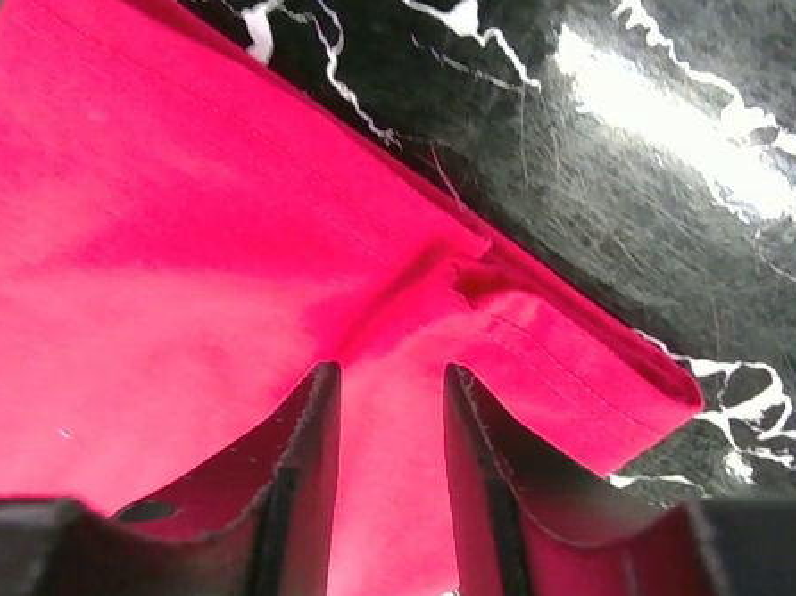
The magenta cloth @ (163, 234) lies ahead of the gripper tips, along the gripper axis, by 5.1 cm.
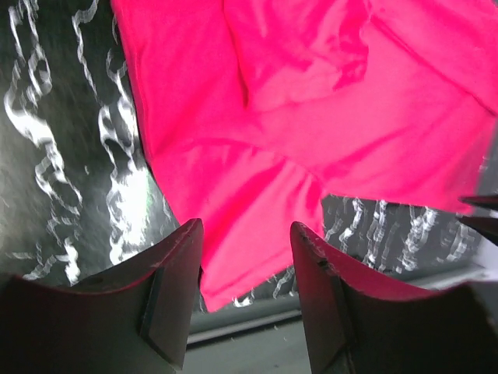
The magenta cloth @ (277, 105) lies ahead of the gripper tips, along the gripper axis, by 16.4 cm.
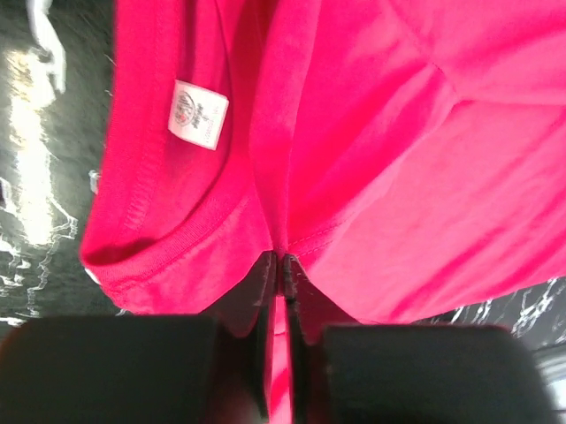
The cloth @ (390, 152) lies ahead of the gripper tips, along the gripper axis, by 9.7 cm.
